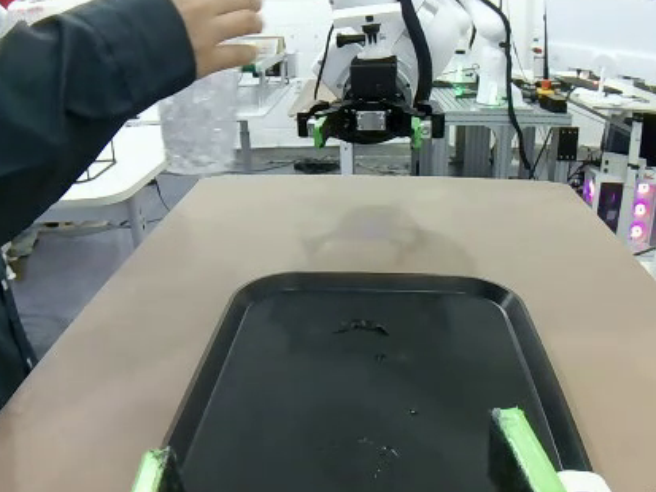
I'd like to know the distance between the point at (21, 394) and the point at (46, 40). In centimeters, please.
Best guess: 27.8 cm.

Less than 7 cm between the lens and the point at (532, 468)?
No

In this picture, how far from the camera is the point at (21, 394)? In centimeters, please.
Around 40.5 cm.

